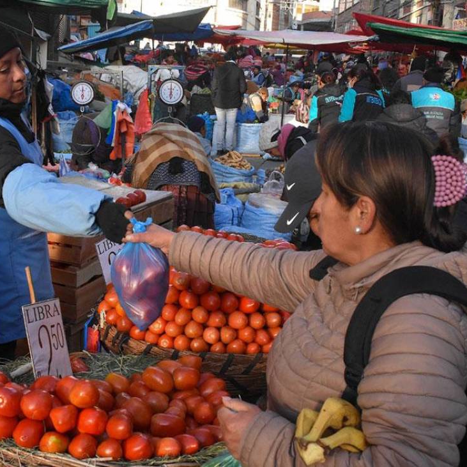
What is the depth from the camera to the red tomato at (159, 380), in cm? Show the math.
Edge pixels: (141, 380), (173, 380)
True size across the line of sight ≈ 12.2 cm
Apparent size = 173 − 141 = 32 px
Focal length ≈ 630 px
Distance from the camera = focal length × true size ÷ apparent size = 630 × 12.2 ÷ 32 = 240.2 cm
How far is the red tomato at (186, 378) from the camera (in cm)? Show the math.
Edge pixels: (172, 377), (199, 377)
True size across the line of sight ≈ 10.4 cm
Apparent size = 199 − 172 = 27 px
Distance from the camera = focal length × true size ÷ apparent size = 630 × 10.4 ÷ 27 = 242.7 cm
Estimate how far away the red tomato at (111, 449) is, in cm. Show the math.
Edge pixels: (97, 450), (123, 450)
True size across the line of sight ≈ 8.3 cm
Apparent size = 123 − 97 = 26 px
Distance from the camera = focal length × true size ÷ apparent size = 630 × 8.3 ÷ 26 = 201.1 cm
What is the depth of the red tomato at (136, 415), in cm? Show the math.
Edge pixels: (127, 398), (148, 428)
True size across the line of sight ≈ 12.7 cm
Apparent size = √((148 − 127)² + (428 − 398)²) = 37 px
Distance from the camera = focal length × true size ÷ apparent size = 630 × 12.7 ÷ 37 = 216.2 cm
